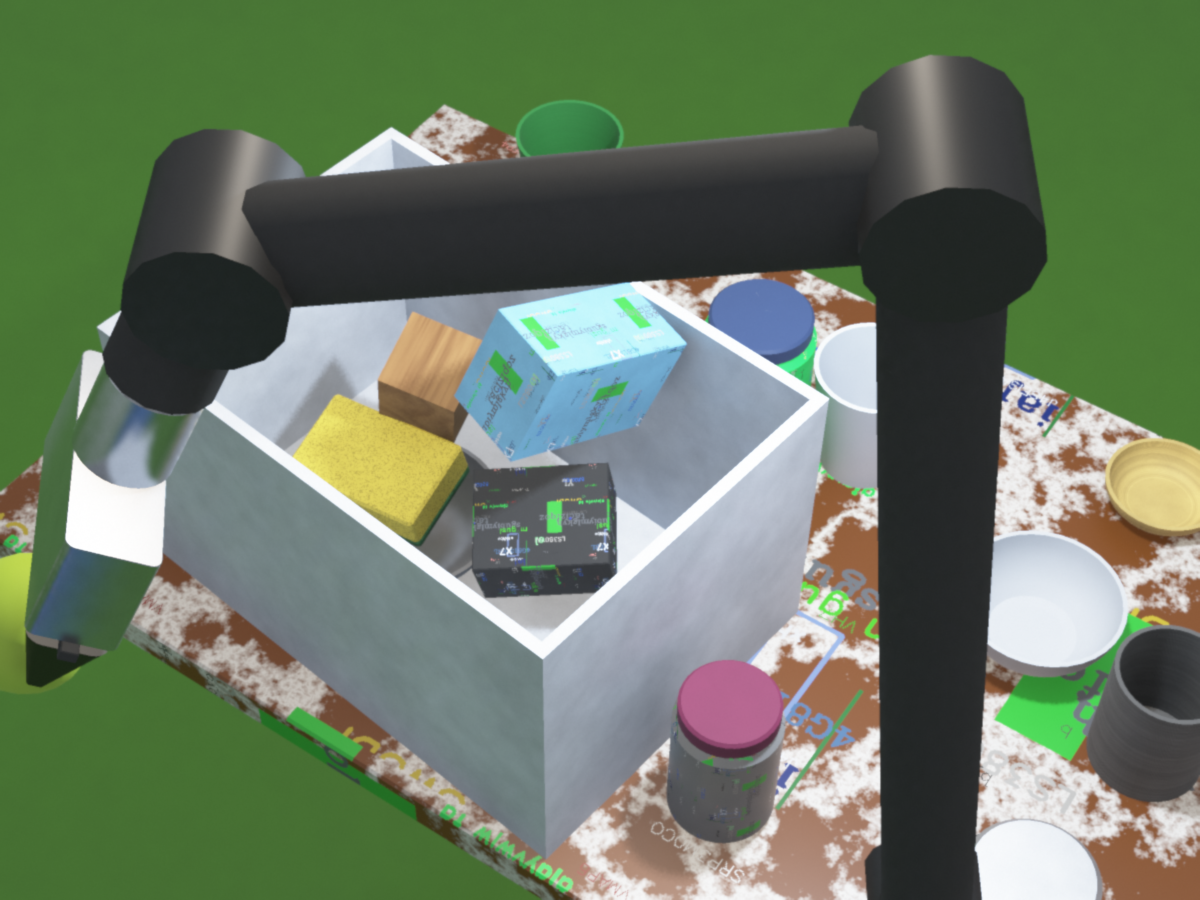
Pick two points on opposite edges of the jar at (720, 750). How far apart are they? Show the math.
Physical size ≈ 6.7 cm
Opposite edges: (670, 743), (780, 759)
Apparent size = sqrt((780 - 670)^2 + (759 - 743)^2) = 111 px
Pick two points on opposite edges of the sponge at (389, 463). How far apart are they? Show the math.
Physical size ≈ 11.2 cm
Opposite edges: (320, 416), (447, 504)
Apparent size = sqrt((447 - 320)^2 + (504 - 416)^2) = 155 px
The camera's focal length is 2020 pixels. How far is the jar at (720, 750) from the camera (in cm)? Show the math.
Depth = focal length * physical size / apparent size = 2020 * 6.7 / 111 = 121.9 cm
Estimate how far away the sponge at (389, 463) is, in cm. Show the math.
Depth = focal length * physical size / apparent size = 2020 * 11.2 / 155 = 146.0 cm
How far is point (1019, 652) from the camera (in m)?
1.381
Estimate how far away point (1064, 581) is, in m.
1.406
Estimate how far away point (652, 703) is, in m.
1.279
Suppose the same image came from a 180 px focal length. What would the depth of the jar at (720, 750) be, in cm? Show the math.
Depth = focal length * physical size / apparent size = 180 * 6.7 / 111 = 10.9 cm
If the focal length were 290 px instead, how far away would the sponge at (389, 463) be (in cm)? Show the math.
Depth = focal length * physical size / apparent size = 290 * 11.2 / 155 = 21.0 cm
